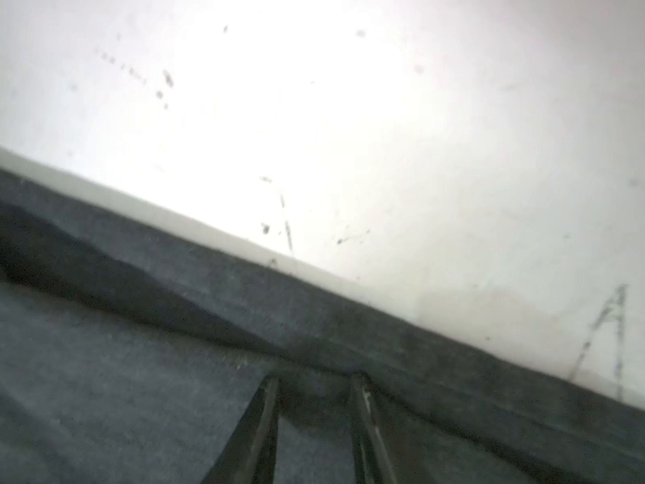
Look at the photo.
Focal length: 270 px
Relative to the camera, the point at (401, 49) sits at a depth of 0.085 metres.
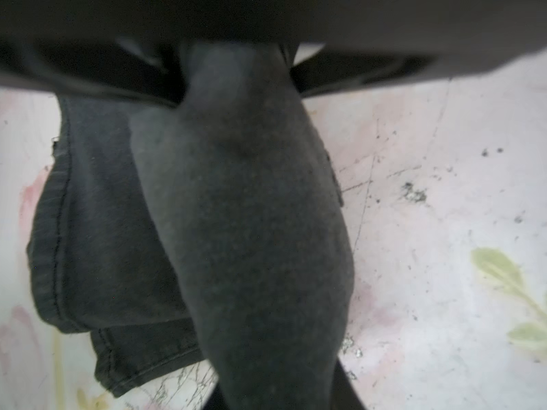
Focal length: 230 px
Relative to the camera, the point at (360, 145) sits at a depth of 0.132 metres.
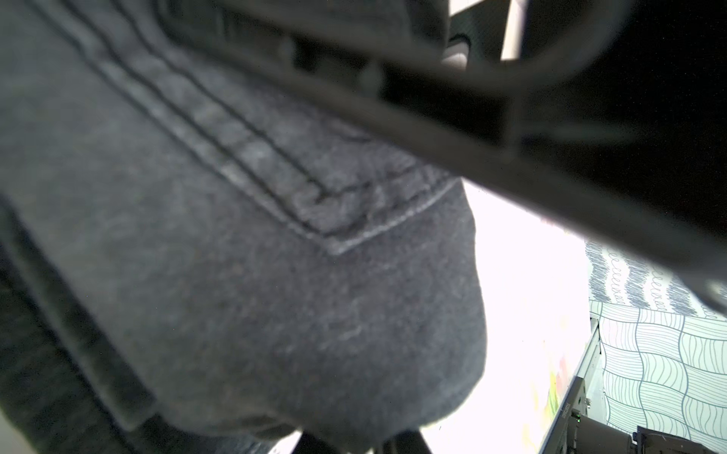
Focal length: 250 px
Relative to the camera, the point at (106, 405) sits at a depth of 0.077 metres.
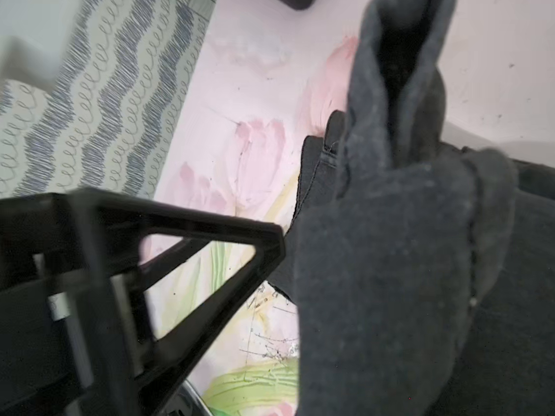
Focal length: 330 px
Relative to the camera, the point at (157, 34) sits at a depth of 0.471 metres.
